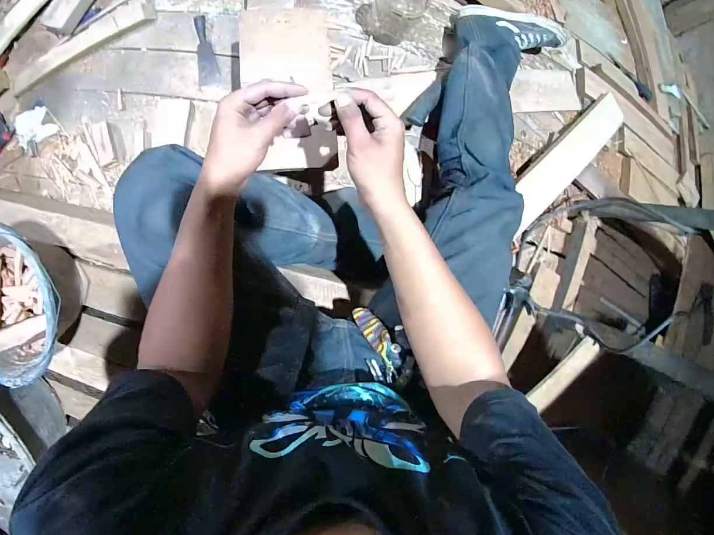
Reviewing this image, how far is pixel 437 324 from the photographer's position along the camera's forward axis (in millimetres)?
365

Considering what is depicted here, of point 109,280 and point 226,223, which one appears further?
point 109,280

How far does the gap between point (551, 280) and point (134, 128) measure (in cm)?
98.4

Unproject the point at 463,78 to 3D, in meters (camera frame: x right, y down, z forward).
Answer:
(0.217, -0.355, 0.595)

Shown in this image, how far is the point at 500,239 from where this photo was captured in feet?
1.724

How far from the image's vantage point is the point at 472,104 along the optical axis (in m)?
0.590

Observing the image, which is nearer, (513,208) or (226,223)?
(226,223)

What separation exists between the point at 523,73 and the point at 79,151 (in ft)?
3.434

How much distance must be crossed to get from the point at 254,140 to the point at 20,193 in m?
0.689

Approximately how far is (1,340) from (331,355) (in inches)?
19.76

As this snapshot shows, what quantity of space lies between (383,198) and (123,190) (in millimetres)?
306

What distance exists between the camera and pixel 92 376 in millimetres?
519

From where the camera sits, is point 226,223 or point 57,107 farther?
point 57,107

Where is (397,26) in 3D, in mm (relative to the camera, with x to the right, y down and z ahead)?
(109, -507, 635)

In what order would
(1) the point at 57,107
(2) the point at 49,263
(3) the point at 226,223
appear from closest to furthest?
(3) the point at 226,223
(2) the point at 49,263
(1) the point at 57,107

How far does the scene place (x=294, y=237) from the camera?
0.527 metres

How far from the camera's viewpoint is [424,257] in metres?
0.361

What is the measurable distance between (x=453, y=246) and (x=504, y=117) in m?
0.302

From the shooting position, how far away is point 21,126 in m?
0.495

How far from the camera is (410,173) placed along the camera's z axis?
0.611m

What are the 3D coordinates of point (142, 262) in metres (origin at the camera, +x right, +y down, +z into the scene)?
(-0.255, -0.008, 0.374)

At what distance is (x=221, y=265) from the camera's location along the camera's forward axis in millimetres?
350

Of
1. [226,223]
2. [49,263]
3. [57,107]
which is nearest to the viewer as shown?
[226,223]
